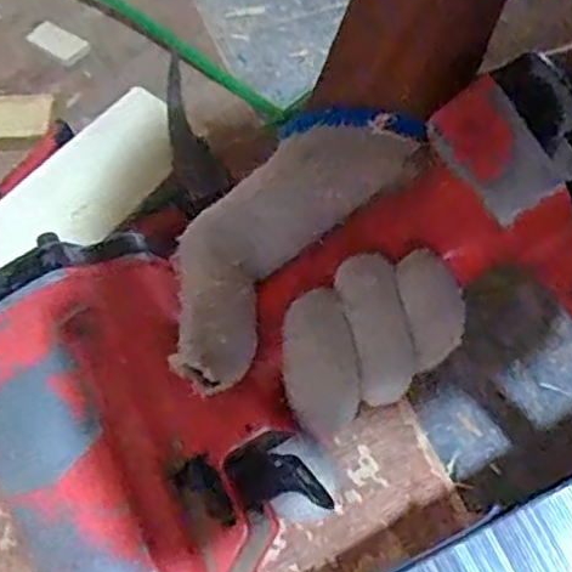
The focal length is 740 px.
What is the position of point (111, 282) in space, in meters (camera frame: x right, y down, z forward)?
(-0.066, -0.001, 0.292)

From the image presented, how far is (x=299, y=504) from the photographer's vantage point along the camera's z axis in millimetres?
262

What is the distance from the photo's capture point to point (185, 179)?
456 millimetres

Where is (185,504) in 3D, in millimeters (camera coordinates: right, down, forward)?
(-35, 76, 258)

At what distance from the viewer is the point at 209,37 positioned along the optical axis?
0.590 m

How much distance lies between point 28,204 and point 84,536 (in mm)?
249

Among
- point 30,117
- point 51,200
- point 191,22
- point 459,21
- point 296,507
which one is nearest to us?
point 296,507

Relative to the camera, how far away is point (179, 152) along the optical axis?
45.1 centimetres

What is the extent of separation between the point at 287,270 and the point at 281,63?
13.68 inches

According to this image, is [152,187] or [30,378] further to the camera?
[152,187]

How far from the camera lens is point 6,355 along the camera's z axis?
0.285 meters

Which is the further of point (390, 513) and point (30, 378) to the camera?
point (390, 513)

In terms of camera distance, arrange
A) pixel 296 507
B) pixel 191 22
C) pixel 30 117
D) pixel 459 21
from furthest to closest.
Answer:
pixel 191 22, pixel 30 117, pixel 459 21, pixel 296 507

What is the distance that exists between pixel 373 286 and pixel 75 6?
18.60 inches

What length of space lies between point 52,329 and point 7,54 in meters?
0.382

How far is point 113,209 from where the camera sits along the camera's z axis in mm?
470

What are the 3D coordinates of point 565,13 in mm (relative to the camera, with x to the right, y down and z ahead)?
(217, -210, 571)

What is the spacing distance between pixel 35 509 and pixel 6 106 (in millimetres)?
359

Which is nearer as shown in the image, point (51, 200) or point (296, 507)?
point (296, 507)

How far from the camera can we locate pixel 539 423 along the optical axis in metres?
0.401

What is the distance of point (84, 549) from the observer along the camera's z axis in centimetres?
25.7

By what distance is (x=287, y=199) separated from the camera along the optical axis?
281mm
